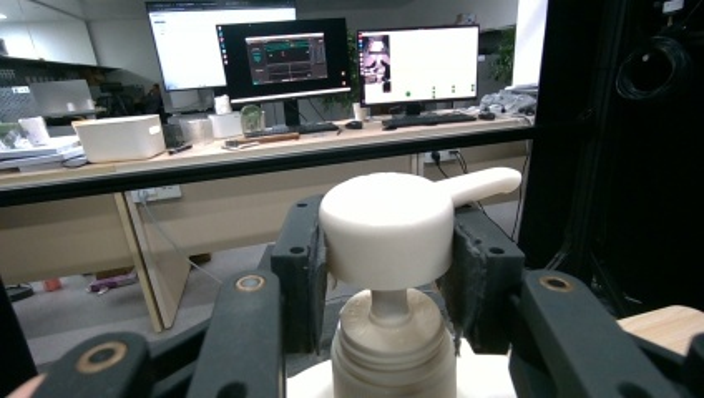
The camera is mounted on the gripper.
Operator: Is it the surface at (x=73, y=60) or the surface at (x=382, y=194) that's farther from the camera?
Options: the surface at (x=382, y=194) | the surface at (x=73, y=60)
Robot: the surface at (x=73, y=60)
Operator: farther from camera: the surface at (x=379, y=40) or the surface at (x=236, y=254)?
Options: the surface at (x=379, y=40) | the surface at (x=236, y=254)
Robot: the surface at (x=236, y=254)
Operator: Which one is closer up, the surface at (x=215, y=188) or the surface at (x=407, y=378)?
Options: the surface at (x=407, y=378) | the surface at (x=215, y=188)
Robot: the surface at (x=407, y=378)
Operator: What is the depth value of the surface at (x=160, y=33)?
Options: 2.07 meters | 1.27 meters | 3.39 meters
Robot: 3.39 meters
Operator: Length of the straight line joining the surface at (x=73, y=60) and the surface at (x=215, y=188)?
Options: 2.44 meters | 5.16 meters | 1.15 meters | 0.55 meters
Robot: 5.16 meters
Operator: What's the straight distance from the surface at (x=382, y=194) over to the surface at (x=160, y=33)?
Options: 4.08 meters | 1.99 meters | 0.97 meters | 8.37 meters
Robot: 4.08 meters
